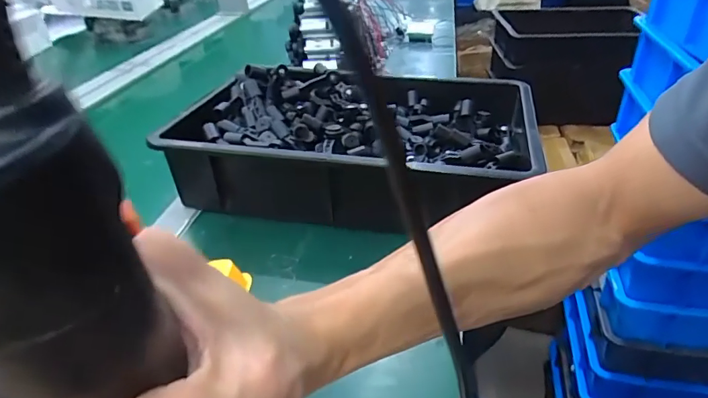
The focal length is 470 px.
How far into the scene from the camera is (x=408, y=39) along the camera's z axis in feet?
3.746

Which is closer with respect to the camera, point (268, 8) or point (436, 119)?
point (436, 119)

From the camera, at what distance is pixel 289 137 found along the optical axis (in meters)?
0.522

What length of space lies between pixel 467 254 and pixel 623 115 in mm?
598

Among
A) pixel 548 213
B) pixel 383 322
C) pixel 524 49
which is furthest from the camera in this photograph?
pixel 524 49

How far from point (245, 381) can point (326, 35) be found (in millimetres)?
761

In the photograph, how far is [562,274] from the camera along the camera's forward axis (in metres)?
0.261

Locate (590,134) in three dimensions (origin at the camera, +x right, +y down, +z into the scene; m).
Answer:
(0.644, -0.175, 1.235)

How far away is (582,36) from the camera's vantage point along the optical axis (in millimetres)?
1191

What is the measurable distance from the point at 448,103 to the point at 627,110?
288mm

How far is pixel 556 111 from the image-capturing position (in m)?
1.366

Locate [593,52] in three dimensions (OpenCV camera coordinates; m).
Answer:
(0.653, -0.399, 1.237)

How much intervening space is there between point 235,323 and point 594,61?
1.382m

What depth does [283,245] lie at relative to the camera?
49.2 centimetres

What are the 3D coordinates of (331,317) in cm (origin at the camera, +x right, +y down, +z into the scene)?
(-0.9, 4.9, 19.1)

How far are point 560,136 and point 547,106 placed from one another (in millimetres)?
161

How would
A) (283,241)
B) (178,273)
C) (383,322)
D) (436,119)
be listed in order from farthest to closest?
(436,119)
(283,241)
(383,322)
(178,273)

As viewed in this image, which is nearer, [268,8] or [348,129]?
[348,129]

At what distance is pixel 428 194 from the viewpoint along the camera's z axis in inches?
17.34

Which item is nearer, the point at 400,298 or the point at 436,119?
the point at 400,298

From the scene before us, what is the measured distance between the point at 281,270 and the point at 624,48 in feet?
4.031

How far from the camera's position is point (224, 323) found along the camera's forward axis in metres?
0.144

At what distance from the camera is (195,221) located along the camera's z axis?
0.548m
